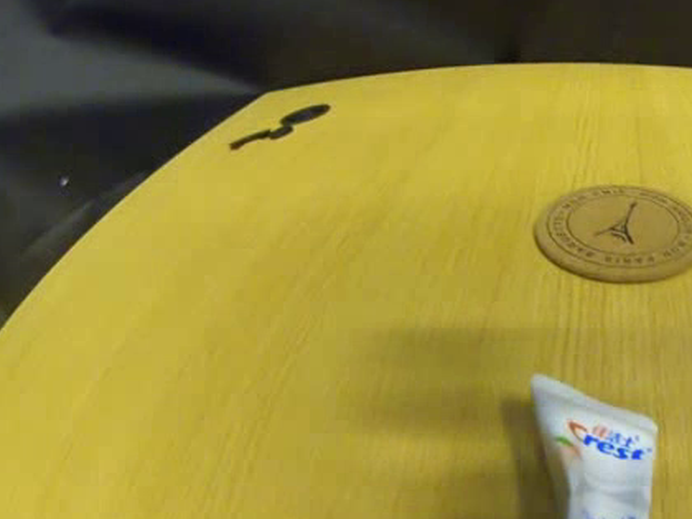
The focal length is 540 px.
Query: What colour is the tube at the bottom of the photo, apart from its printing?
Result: Mostly white
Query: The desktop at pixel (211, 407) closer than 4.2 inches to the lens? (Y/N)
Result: N
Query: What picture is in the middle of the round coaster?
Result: The Eiffel Tower
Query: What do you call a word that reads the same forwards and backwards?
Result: A palindrome
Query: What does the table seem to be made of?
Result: It seems to be made of wood, or something with a wood-look finish.
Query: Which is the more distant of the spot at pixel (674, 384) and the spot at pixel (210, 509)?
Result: The spot at pixel (210, 509)
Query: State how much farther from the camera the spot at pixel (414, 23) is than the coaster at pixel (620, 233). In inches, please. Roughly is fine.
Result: 12 inches
